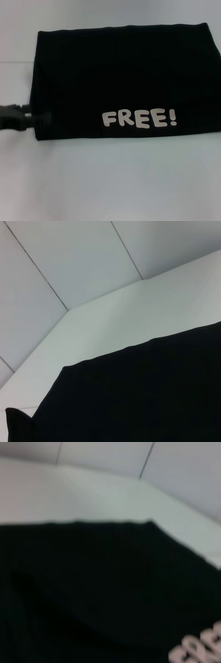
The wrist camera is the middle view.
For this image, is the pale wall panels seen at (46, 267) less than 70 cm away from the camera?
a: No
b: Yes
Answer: a
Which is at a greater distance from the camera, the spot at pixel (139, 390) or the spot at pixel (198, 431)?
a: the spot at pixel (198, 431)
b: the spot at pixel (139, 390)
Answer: b
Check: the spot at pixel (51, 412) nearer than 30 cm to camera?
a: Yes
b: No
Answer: b
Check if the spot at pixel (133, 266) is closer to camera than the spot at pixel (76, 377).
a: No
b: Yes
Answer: a
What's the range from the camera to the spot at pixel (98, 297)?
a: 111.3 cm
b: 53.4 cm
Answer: a
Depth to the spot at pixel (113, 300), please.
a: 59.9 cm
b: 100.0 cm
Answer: b
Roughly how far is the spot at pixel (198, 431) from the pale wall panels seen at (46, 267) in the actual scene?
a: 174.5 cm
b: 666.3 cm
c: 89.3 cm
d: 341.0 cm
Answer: c
